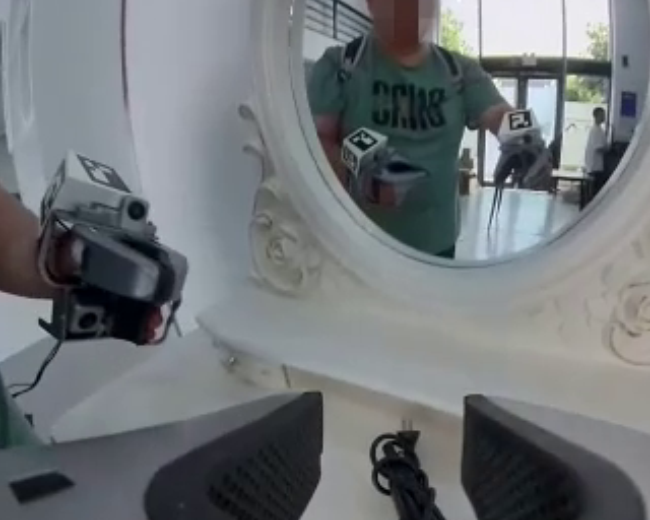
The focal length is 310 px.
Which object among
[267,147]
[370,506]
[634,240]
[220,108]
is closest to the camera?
[634,240]

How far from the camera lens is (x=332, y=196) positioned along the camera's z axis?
1.449 ft

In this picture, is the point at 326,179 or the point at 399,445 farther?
the point at 326,179

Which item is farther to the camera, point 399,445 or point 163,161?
point 163,161

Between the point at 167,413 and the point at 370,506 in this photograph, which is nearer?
the point at 370,506

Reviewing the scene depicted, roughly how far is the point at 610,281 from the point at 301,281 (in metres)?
0.431

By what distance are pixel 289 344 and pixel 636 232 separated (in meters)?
0.463

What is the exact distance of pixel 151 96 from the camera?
2.304 feet

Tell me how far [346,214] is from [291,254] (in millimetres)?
113

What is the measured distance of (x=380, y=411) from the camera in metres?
0.405

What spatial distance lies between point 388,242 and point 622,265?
298mm

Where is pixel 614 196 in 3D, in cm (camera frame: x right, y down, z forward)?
(29.9, -6.7, 23.0)

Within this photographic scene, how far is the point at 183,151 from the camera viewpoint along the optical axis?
28.90 inches

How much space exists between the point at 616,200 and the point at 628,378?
0.231 metres

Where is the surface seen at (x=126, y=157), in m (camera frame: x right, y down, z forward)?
(-0.559, -0.276, 0.788)

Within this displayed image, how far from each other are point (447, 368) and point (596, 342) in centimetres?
19.4

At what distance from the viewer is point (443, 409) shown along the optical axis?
0.314m

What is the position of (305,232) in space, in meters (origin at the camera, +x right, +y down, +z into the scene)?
(-0.030, -0.041, 0.466)

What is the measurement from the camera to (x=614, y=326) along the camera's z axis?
0.257 meters

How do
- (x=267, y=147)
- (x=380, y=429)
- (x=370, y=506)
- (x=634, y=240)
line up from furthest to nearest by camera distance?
(x=267, y=147)
(x=380, y=429)
(x=370, y=506)
(x=634, y=240)

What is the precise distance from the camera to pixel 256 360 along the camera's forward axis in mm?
453

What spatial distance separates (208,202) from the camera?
0.766m

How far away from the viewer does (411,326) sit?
428 mm
